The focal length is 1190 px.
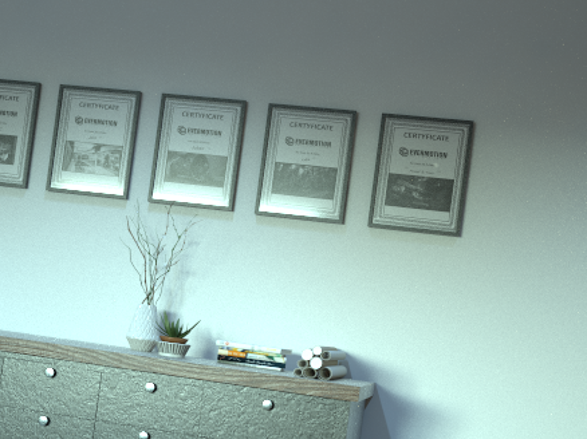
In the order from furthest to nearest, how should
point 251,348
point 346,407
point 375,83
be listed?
point 375,83
point 251,348
point 346,407

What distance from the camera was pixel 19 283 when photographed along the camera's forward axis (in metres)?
5.28

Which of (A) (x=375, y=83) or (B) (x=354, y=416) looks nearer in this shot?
(B) (x=354, y=416)

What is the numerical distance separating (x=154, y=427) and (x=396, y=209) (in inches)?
56.2

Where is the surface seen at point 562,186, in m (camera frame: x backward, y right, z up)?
(-5.01, 1.09, 0.13)

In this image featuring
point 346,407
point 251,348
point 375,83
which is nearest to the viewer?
point 346,407

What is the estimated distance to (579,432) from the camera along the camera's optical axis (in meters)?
4.89

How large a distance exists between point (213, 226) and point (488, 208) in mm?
1164

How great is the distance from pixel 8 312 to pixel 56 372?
925 mm

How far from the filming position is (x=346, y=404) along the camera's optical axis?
430cm

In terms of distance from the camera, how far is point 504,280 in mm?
4993

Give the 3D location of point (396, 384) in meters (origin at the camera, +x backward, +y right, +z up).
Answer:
(-5.00, 0.43, -0.69)

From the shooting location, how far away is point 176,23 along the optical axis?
5.32m

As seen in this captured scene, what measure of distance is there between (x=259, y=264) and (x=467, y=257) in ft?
2.87

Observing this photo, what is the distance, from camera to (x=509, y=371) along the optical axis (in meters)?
4.95

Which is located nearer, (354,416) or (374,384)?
(354,416)

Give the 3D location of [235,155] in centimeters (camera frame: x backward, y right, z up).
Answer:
(-518, -25, 28)

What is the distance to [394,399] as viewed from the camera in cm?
500

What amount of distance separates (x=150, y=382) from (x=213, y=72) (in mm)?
1533

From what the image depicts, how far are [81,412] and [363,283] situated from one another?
1357 millimetres

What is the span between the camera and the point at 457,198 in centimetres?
504

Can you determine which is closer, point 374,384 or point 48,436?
point 48,436

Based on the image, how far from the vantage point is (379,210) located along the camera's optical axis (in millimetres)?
5077
